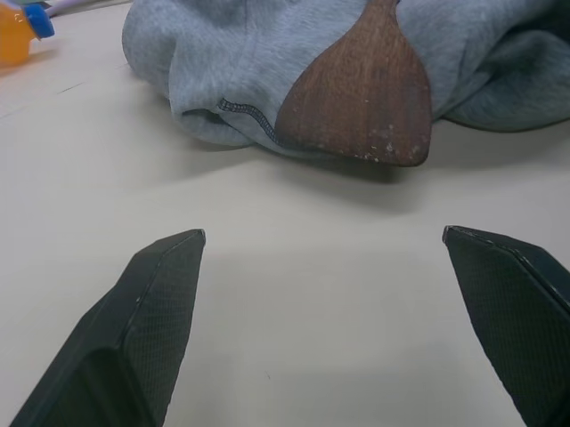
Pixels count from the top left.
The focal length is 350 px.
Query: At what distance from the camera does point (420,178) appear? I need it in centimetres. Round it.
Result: 16 cm
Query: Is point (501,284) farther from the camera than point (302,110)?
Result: no
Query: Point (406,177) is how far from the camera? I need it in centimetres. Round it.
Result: 17 cm
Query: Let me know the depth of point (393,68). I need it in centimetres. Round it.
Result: 16 cm
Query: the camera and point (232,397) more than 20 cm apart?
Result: no
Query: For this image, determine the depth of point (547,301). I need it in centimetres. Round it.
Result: 6 cm
